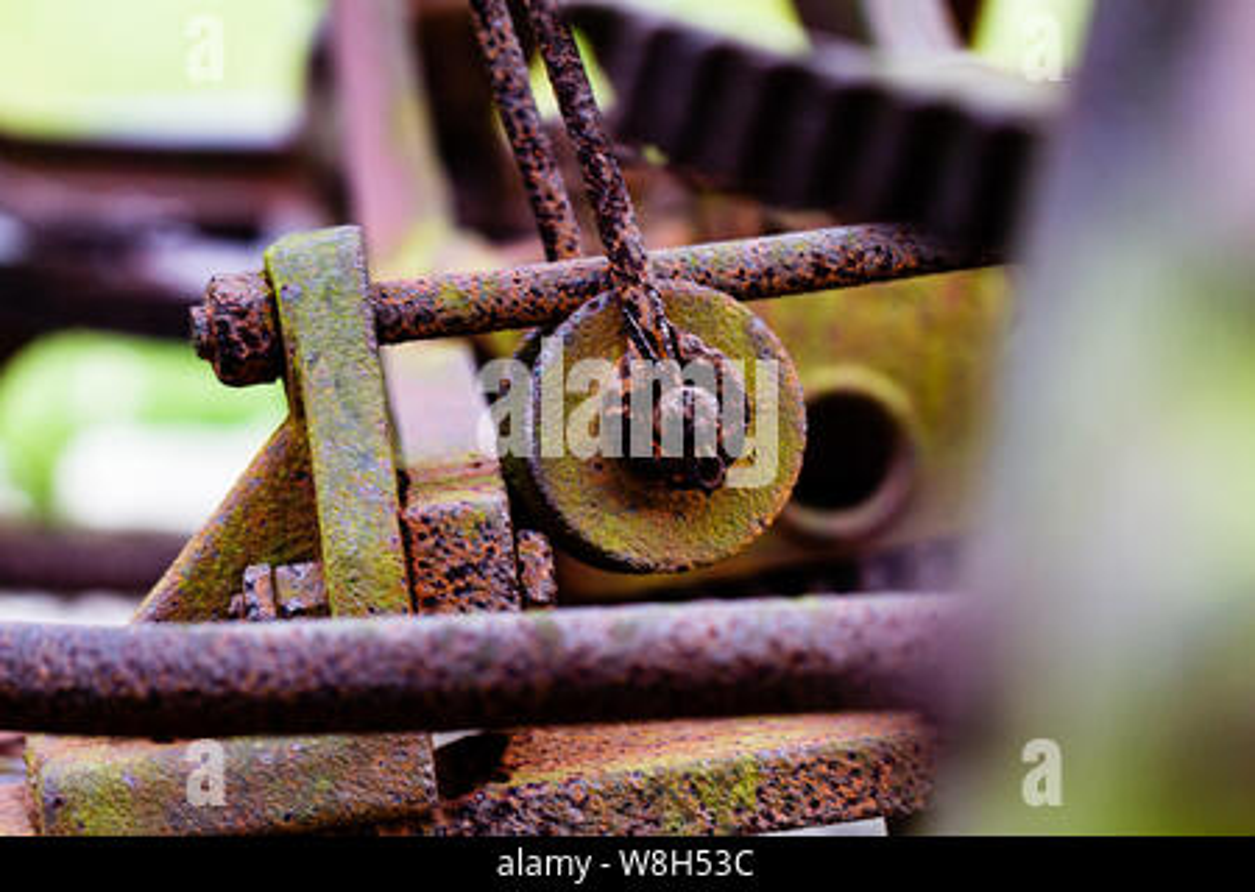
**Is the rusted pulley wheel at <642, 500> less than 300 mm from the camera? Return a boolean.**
False

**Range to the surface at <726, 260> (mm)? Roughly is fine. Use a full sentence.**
Looking through the camera, the surface at <726, 260> is about 606 mm away.

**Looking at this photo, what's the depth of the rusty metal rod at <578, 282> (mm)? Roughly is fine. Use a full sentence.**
The distance between the lens and the rusty metal rod at <578, 282> is 592 mm.

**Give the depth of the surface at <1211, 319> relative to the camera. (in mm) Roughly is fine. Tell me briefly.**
The depth of the surface at <1211, 319> is 383 mm.

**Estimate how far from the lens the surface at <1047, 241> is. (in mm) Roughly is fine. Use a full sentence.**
The range from the camera to the surface at <1047, 241> is 395 mm.

